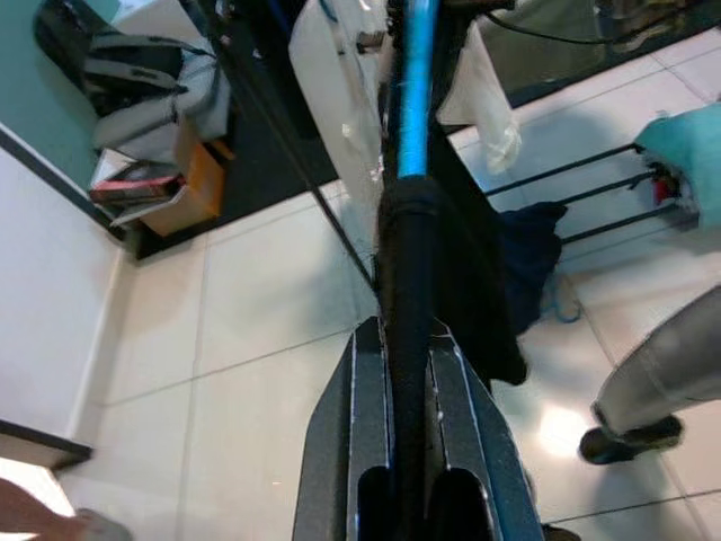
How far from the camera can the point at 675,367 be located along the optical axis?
0.437 m

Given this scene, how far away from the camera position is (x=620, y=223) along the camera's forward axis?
3.382 ft

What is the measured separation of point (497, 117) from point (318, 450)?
684 millimetres

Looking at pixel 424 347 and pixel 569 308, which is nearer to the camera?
pixel 424 347

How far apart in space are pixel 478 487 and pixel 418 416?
1.9 centimetres

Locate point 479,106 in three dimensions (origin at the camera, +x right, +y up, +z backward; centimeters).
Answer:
(17.1, 24.2, -67.1)

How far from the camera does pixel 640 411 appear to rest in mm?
530

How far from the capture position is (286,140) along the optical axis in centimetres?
76.5

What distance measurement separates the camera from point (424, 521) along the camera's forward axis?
7.3cm

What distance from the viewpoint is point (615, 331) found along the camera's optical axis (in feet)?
2.980

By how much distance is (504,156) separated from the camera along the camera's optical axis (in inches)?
27.09

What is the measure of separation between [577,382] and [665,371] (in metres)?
0.470

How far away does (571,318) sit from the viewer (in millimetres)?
961

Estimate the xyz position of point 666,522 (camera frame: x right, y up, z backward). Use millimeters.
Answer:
(489, -407, -731)

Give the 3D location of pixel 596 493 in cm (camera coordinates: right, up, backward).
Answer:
(40.6, -38.8, -78.7)

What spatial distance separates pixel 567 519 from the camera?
782mm

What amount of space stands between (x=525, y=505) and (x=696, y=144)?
1075mm

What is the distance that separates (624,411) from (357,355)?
23.50 inches

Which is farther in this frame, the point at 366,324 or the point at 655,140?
the point at 655,140

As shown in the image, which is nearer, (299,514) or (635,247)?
(299,514)

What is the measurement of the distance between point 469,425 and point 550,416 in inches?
36.13
